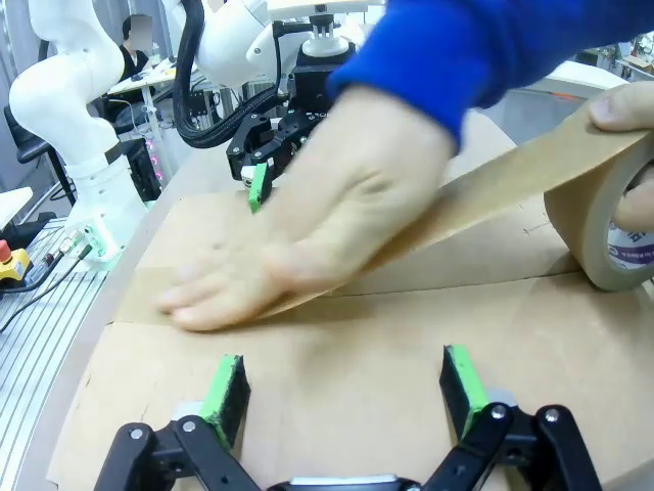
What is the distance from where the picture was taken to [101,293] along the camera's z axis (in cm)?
36.0

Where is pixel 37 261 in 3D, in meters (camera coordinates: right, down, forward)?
(-0.648, 0.012, 0.644)

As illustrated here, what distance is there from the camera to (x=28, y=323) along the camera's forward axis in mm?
507

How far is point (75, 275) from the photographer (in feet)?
1.968

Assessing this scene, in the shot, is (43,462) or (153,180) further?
(153,180)

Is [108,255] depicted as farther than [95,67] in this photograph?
Yes

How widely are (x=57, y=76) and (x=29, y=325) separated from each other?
1.415 ft

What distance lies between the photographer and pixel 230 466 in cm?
8.9

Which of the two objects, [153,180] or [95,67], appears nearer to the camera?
[95,67]

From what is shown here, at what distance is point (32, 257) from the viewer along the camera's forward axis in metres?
0.659

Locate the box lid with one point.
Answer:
(347, 377)

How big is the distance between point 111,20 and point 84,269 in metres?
4.380

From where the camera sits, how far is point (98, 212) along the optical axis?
0.574 meters

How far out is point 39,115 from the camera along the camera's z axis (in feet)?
1.332

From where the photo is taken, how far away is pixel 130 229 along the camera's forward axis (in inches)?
24.48

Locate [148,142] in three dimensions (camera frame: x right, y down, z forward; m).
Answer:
(-1.108, -0.700, 2.031)

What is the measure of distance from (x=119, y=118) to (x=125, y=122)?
95 mm

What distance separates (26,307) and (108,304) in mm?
356
